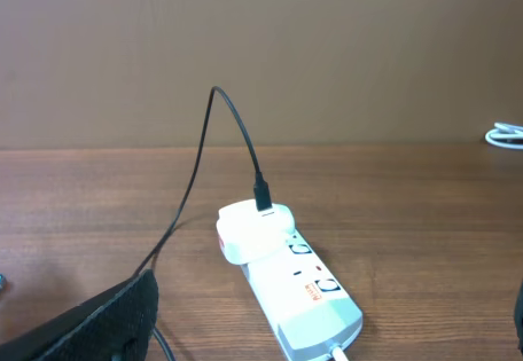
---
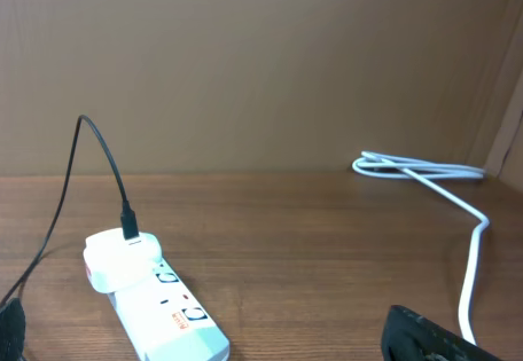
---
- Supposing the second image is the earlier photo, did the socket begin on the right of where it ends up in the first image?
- No.
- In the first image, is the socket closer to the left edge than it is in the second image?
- No.
